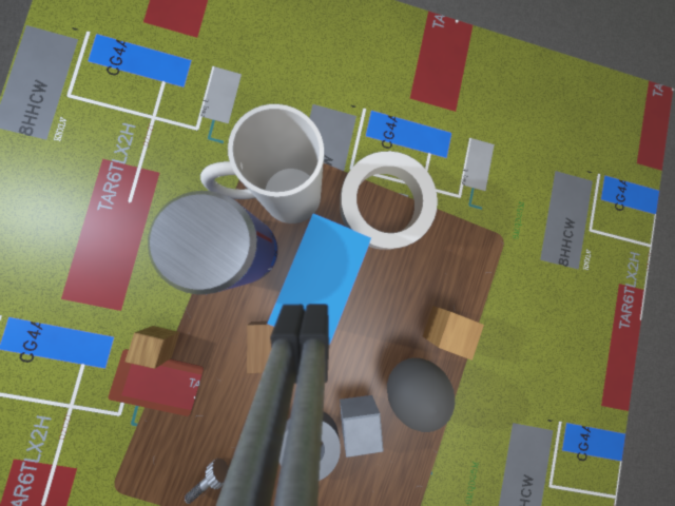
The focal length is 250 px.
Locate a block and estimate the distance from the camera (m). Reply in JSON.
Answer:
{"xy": [324, 269], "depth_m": 0.216}

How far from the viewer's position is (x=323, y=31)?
302 millimetres

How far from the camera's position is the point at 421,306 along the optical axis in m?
0.29

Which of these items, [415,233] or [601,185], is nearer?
[415,233]

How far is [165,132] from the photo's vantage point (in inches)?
11.01

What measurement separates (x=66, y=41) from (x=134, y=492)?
19.52 inches

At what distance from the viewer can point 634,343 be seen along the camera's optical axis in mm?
320

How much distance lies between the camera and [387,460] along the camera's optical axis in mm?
283

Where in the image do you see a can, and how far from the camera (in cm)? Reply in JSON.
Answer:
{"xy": [209, 244], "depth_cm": 17.1}

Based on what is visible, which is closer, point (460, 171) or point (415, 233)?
point (415, 233)

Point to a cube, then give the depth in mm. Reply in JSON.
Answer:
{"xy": [452, 332], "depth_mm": 257}

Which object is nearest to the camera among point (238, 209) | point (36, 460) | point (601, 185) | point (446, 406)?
point (238, 209)

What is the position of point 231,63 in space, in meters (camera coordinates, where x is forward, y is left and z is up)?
(0.290, 0.125, 0.223)

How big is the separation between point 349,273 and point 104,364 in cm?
28.2

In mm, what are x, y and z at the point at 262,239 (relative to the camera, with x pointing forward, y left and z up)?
(196, 60, 10)

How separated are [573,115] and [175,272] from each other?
0.49 metres

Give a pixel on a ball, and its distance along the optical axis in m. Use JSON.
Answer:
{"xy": [421, 394], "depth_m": 0.227}

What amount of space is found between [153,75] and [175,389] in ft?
1.16

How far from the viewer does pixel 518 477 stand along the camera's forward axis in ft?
0.98

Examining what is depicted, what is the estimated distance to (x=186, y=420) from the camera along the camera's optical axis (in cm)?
26.6

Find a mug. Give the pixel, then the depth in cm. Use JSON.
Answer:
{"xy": [274, 162], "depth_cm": 25.8}

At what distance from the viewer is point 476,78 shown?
31.7 centimetres
